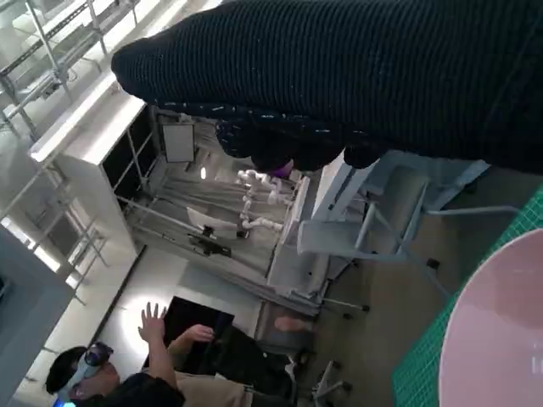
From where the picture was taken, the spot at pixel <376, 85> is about 7.1 centimeters away.
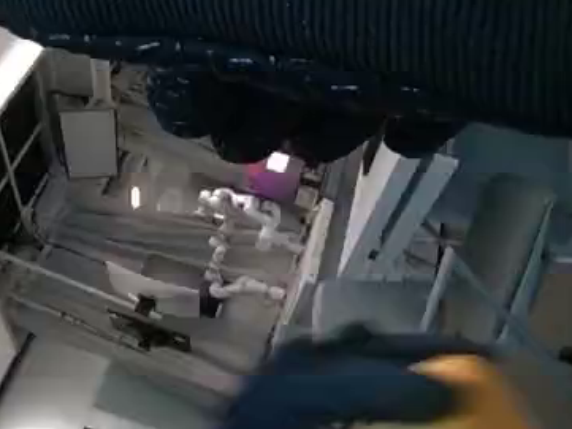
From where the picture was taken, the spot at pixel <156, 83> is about 10.9 centimeters away.
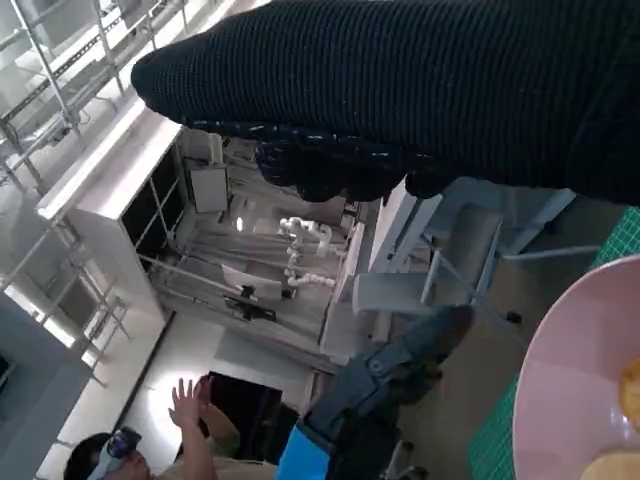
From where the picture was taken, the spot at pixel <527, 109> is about 6.4 centimeters away.
